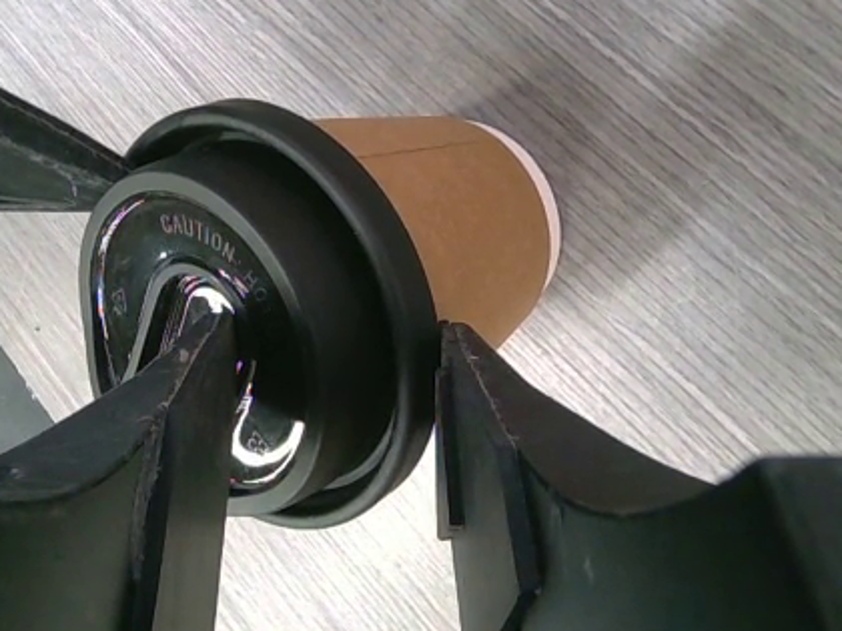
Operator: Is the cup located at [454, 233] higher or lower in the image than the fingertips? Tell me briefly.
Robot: The cup located at [454, 233] is higher in the image.
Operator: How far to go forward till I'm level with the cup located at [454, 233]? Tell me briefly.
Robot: 2.0 centimetres more.
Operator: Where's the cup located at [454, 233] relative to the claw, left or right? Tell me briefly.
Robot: Right, no doubt.
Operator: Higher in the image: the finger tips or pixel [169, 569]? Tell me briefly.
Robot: The finger tips are higher in the image.
